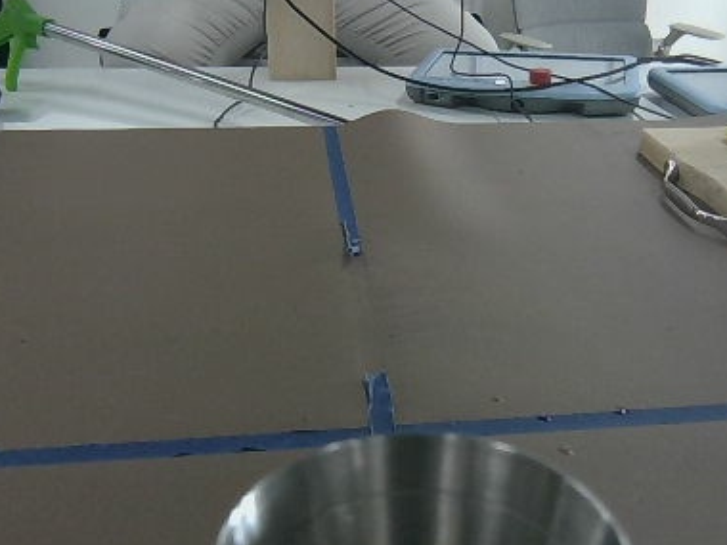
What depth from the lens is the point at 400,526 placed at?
12.8 cm

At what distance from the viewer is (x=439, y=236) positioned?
1.585ft

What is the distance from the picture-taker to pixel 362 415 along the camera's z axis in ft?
1.078

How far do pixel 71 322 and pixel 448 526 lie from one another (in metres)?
0.304

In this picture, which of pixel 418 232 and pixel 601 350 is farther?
pixel 418 232

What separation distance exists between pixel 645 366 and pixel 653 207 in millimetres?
189

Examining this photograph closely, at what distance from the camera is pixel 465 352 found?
14.56 inches

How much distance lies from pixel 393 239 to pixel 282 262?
0.208 feet

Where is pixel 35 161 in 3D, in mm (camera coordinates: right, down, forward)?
(-215, -73, 601)

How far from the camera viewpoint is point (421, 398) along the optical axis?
1.111 ft

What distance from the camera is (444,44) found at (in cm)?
145.1

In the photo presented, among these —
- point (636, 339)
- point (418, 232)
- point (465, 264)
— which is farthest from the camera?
point (418, 232)

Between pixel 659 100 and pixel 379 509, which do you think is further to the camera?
pixel 659 100

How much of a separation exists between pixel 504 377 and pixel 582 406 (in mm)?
34

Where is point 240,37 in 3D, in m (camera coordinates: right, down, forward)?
(-0.209, -0.401, 1.541)

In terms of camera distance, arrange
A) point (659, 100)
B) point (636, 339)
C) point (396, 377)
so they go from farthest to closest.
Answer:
point (659, 100) → point (636, 339) → point (396, 377)

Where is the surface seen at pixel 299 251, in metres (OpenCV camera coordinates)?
(-0.033, -0.011, 0.466)

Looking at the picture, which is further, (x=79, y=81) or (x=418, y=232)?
(x=79, y=81)

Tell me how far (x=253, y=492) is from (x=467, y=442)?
30mm

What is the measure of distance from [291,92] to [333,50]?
99mm

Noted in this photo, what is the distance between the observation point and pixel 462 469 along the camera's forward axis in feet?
0.406

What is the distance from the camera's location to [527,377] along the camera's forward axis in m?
0.350

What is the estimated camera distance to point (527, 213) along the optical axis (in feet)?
1.681
